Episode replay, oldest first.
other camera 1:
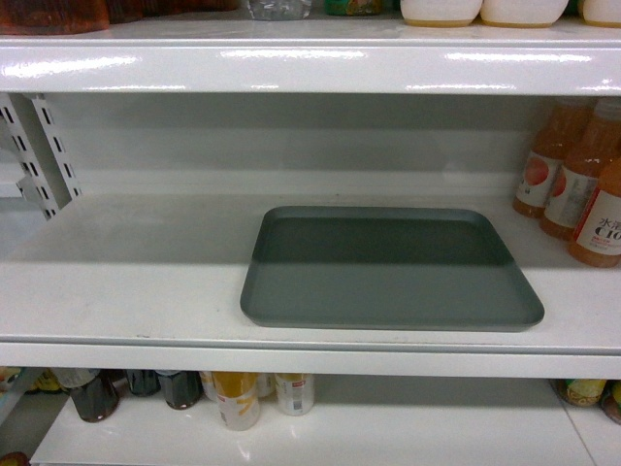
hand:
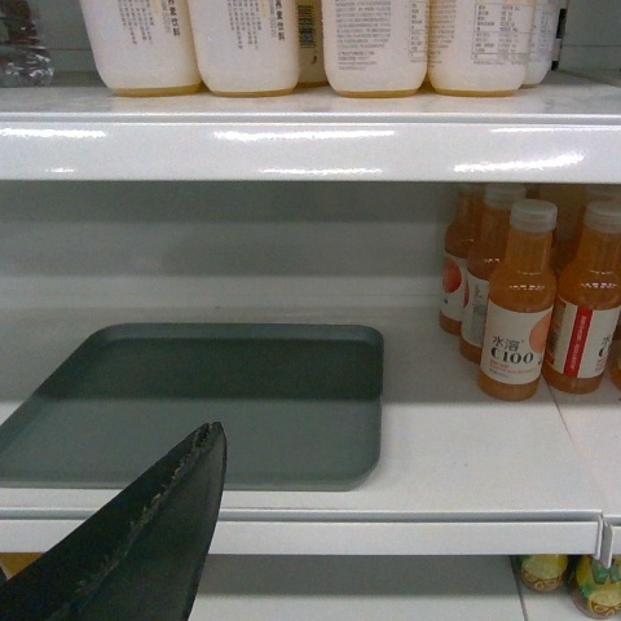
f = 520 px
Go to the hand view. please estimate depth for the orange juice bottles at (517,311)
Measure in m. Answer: 0.475
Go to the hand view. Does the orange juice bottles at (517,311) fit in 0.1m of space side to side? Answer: Yes
